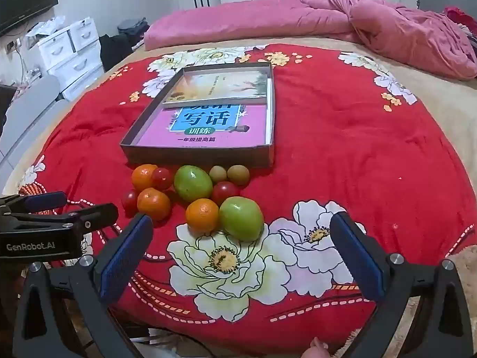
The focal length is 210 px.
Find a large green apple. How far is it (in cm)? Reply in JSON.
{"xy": [242, 218], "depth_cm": 19.8}
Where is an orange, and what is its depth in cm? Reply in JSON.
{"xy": [201, 213], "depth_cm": 21.0}
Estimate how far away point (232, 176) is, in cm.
25.4
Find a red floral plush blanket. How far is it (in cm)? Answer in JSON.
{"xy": [359, 148], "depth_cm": 26.7}
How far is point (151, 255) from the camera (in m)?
0.198
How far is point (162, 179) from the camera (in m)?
0.235
